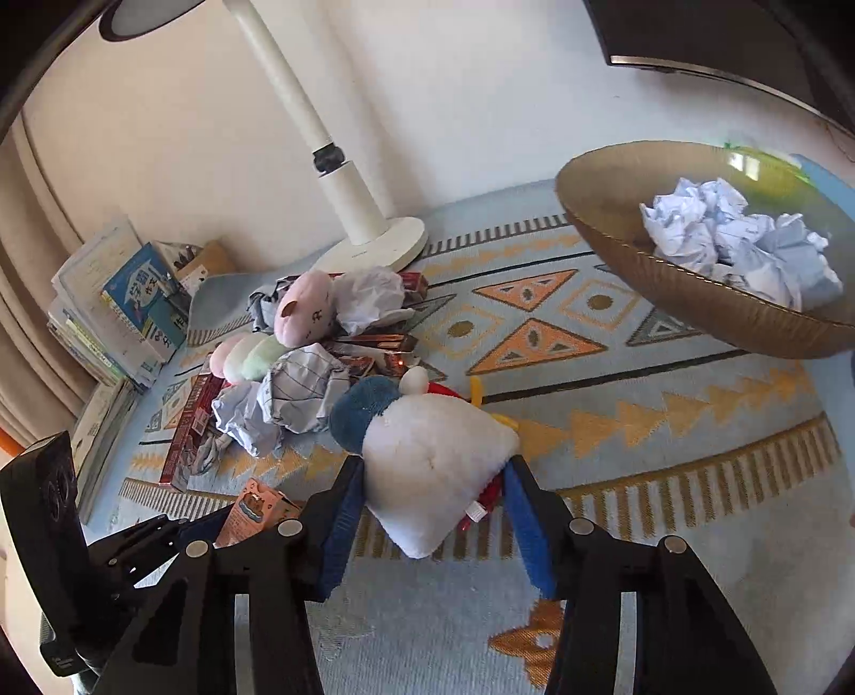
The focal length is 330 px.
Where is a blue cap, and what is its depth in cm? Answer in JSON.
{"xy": [363, 414], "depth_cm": 14.3}
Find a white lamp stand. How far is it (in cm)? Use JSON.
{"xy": [369, 246], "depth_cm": 36.0}
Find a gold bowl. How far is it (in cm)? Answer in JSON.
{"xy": [695, 315], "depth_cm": 11.2}
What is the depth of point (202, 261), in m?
0.41
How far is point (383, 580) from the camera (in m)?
0.14
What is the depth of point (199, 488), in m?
0.23
